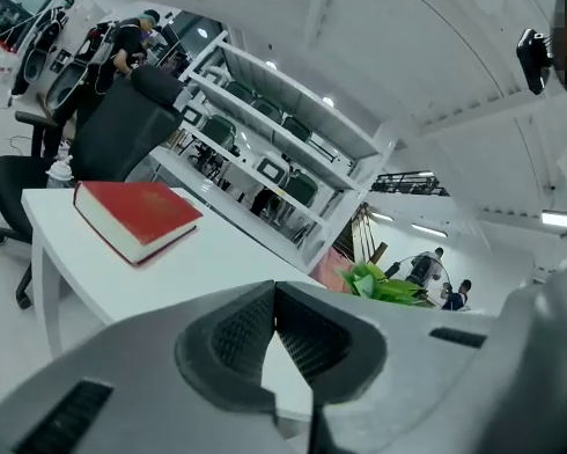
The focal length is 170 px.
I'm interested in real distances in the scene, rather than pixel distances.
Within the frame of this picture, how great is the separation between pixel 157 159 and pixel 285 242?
145.0 cm

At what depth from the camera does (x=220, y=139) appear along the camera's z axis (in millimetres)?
1329

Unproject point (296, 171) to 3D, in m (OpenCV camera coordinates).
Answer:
(0.121, -0.478, 1.467)

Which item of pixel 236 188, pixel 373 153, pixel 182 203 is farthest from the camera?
pixel 236 188

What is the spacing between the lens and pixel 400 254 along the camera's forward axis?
14.997ft

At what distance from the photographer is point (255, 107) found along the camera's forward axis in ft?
4.149

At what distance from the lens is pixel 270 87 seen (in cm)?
139.6

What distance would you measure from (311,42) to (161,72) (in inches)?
77.21

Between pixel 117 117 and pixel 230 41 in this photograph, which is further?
pixel 230 41

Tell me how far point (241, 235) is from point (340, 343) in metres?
0.649

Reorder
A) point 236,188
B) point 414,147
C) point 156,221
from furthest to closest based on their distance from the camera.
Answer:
point 236,188 > point 414,147 > point 156,221

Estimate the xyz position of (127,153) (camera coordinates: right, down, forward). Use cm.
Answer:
(-68.8, -30.1, 55.4)

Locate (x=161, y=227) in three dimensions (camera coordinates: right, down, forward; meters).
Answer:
(-0.210, 0.007, 0.263)

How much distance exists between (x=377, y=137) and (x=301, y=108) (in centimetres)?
108.4

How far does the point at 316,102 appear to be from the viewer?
1.228 metres

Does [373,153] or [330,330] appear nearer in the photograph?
[330,330]

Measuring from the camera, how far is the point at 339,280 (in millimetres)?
1880

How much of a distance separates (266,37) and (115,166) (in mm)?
2557

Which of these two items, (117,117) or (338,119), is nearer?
(117,117)

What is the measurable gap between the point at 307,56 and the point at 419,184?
452.4 cm

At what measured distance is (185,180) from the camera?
128.3 centimetres

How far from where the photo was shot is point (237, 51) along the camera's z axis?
1019 mm

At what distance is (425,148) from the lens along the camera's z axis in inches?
74.06
